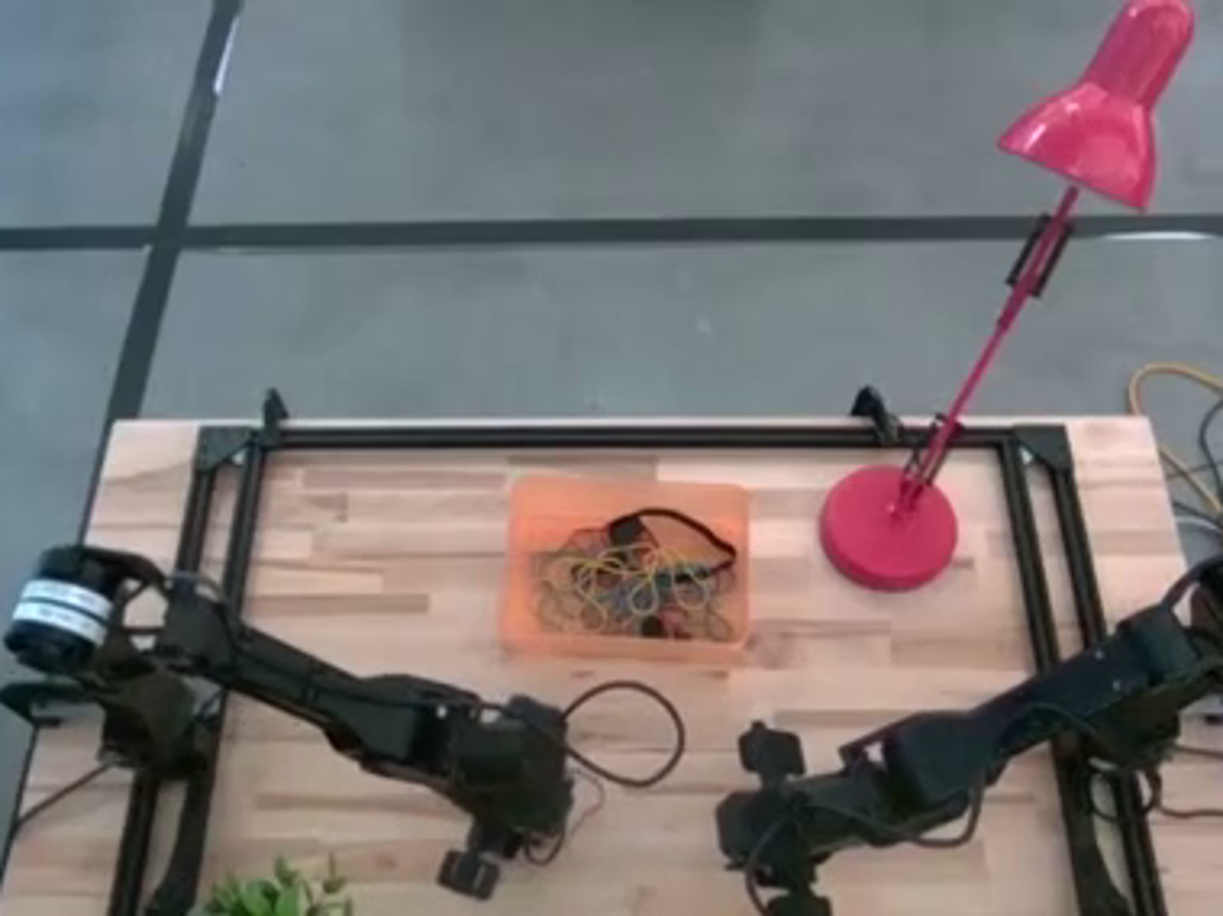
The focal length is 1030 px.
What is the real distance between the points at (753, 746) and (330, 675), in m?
0.374
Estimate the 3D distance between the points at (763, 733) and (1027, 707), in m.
0.256
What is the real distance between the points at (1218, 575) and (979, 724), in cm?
18.5
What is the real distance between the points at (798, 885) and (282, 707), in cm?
44.7
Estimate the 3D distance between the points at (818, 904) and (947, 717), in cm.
21.6
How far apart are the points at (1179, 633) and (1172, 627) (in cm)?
0.6
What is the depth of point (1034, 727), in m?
0.712
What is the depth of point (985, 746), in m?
0.733
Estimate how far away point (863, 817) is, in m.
0.772
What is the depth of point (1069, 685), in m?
0.699
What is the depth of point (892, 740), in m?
0.772
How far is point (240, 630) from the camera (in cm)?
70.6
